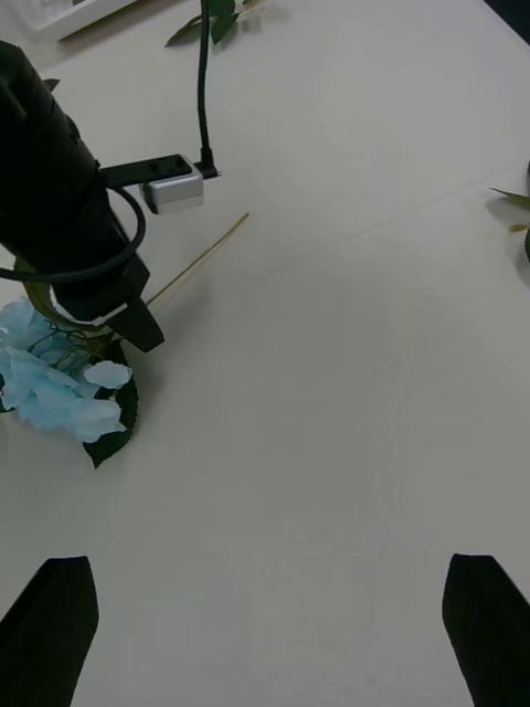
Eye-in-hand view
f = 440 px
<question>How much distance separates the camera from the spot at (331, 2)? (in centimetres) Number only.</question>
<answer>53.1</answer>
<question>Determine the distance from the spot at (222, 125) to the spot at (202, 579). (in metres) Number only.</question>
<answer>0.472</answer>
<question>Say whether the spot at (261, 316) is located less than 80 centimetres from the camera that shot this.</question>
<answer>yes</answer>
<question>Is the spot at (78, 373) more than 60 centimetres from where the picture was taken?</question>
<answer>no</answer>
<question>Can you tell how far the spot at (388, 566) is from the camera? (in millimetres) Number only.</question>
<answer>306</answer>
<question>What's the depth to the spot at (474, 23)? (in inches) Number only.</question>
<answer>18.3</answer>
